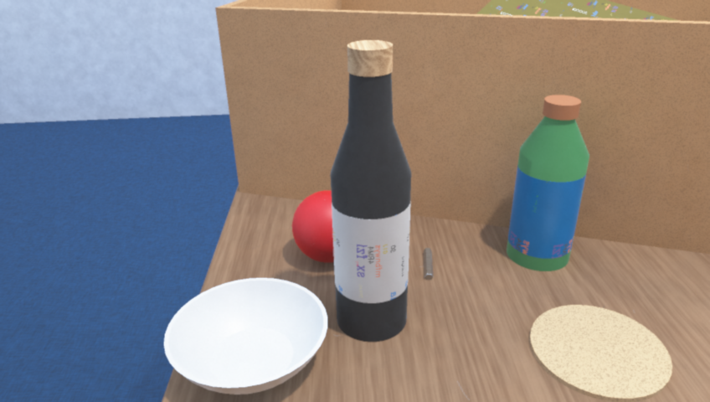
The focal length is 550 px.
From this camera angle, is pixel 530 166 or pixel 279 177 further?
pixel 279 177

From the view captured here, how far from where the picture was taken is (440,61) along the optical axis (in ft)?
1.769

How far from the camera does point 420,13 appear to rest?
0.527m

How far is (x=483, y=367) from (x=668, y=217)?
0.269m

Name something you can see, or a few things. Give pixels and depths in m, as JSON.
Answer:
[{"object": "coaster", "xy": [600, 353], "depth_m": 0.425}, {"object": "bowl", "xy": [246, 335], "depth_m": 0.451}, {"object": "bottle", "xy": [371, 203], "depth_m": 0.386}]

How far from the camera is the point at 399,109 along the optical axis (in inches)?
22.62

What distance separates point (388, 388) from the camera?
404 mm

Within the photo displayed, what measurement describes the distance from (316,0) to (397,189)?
534 mm

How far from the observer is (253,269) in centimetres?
54.0

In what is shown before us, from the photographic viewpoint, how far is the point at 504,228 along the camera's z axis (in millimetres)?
599

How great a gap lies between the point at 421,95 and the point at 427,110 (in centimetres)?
1.8

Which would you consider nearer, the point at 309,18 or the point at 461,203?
the point at 309,18

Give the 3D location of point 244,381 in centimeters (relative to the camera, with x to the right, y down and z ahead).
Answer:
(-8.2, 13.3, 40.7)

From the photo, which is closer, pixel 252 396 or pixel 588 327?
pixel 252 396

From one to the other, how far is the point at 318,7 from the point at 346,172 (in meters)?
0.529

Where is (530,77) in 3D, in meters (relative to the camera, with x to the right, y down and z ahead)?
(0.166, -0.117, 0.521)

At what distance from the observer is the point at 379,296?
0.425 m

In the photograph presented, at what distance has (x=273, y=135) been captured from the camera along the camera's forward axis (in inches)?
24.98
